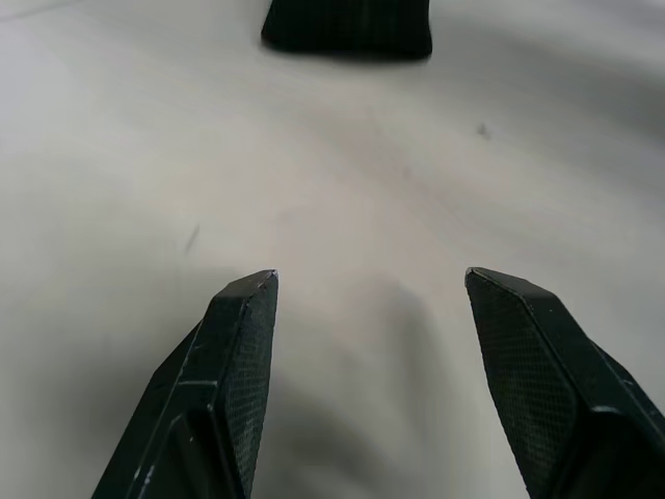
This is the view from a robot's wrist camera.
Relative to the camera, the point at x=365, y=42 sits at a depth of 195 millimetres.
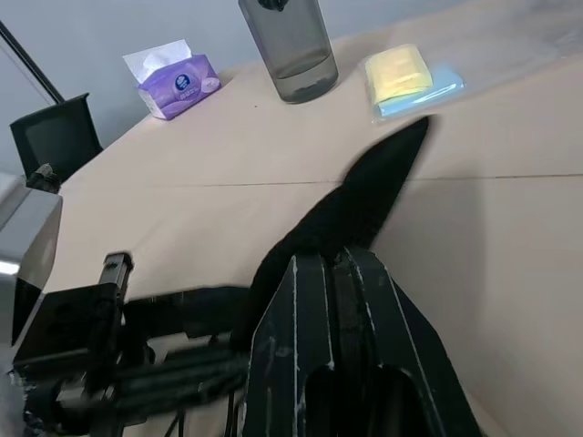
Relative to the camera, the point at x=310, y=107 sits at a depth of 404 millimetres.
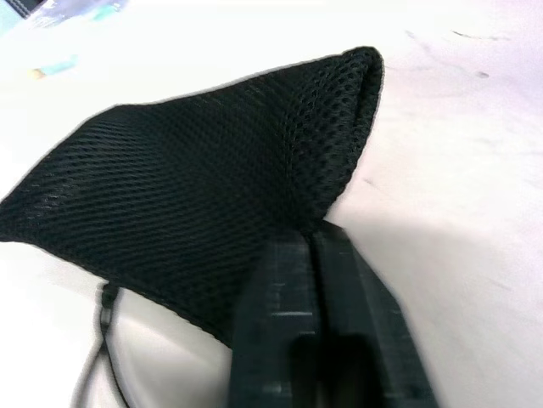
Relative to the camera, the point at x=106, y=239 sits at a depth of 117 millimetres.
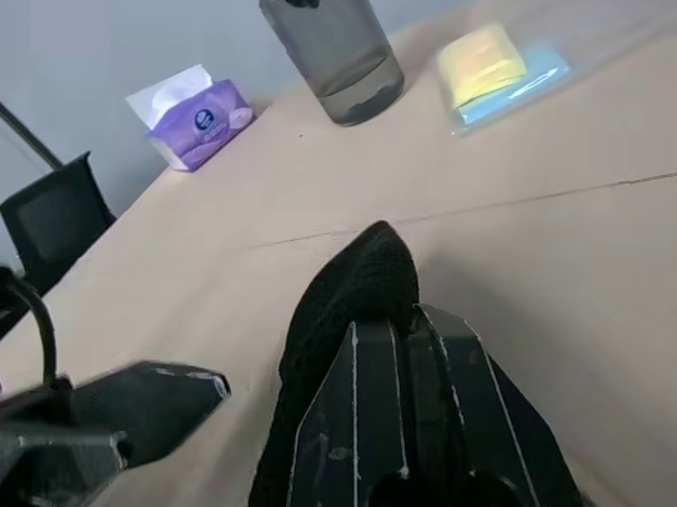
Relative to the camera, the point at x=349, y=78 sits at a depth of 416 millimetres.
